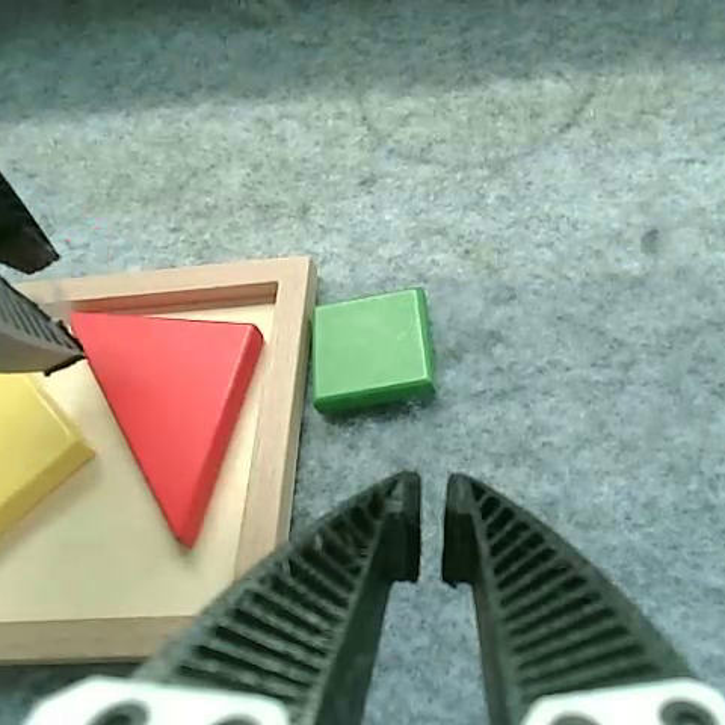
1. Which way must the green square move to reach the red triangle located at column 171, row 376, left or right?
Left.
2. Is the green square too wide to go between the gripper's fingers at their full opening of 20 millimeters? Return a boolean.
True
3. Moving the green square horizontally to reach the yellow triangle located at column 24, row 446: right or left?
Left.
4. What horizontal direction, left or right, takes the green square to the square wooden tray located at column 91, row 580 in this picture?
Left.
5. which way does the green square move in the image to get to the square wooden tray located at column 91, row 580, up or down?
Down.
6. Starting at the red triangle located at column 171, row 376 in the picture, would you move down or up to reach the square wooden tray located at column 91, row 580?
Down.
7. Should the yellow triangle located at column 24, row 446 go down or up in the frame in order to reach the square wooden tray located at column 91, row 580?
Down.
